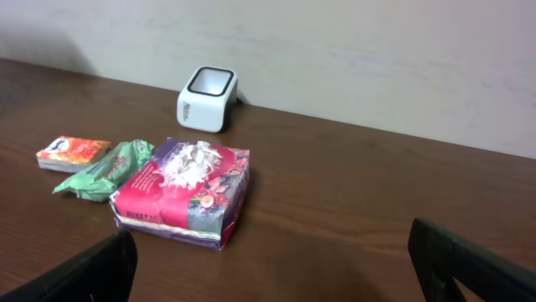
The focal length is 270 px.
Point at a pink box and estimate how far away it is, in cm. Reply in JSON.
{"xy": [185, 193], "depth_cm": 27.2}
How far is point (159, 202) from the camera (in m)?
0.264
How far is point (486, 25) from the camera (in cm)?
45.7
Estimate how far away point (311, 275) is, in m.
0.272
